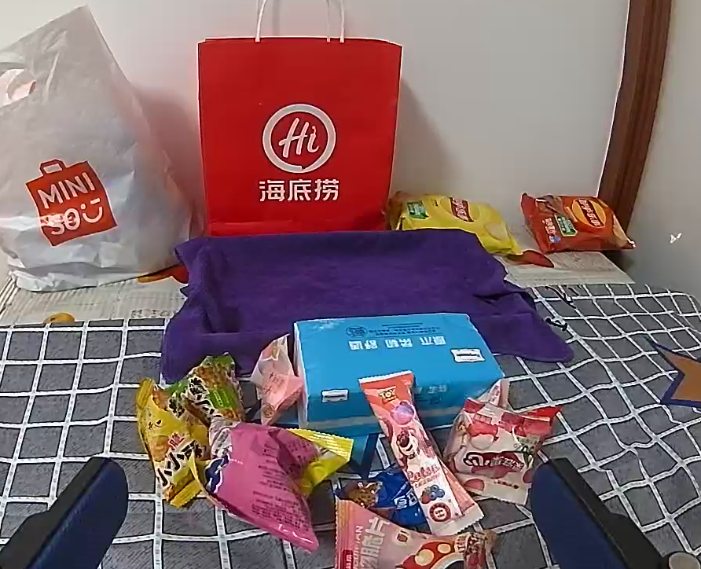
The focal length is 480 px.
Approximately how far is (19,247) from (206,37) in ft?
1.148

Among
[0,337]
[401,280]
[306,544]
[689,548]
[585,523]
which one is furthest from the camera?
[401,280]

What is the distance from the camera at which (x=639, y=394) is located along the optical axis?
418 mm

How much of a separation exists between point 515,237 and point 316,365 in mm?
510

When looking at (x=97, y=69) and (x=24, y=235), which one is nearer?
(x=97, y=69)

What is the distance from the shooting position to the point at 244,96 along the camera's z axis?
1.658ft

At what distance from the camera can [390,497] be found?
0.978 ft

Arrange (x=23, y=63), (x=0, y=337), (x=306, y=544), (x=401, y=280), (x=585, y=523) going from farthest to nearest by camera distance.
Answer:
(x=401, y=280) → (x=0, y=337) → (x=23, y=63) → (x=306, y=544) → (x=585, y=523)

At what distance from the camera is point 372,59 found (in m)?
0.509

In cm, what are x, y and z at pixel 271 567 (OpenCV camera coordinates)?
(-4.8, 17.3, 25.8)

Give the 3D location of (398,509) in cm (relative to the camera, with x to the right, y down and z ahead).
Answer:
(3.2, 14.7, 29.2)

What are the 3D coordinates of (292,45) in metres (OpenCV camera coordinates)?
(-0.061, -0.265, 0.486)

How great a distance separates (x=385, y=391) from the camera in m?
0.330

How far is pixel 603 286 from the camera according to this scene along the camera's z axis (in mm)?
599

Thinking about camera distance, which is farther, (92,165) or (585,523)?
(92,165)

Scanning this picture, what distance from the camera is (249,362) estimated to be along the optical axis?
16.23 inches

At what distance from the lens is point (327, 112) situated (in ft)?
1.756

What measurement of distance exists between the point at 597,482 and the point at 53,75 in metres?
0.601

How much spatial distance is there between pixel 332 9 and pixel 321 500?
579 millimetres

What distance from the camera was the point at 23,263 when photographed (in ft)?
1.587

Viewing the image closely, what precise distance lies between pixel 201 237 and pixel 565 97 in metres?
0.619

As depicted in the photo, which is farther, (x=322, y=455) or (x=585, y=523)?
(x=322, y=455)

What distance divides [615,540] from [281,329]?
42.1 centimetres
